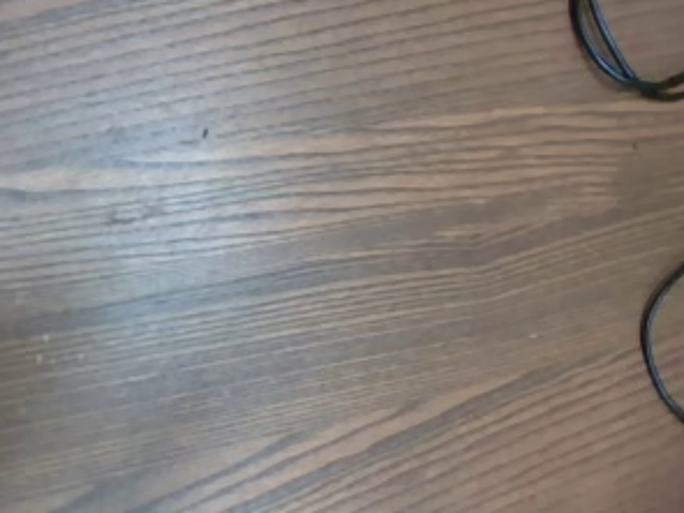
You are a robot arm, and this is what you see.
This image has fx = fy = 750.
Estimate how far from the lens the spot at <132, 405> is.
38.9 centimetres

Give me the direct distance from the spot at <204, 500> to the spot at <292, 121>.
21.5 centimetres

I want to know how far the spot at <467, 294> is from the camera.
45.8 centimetres

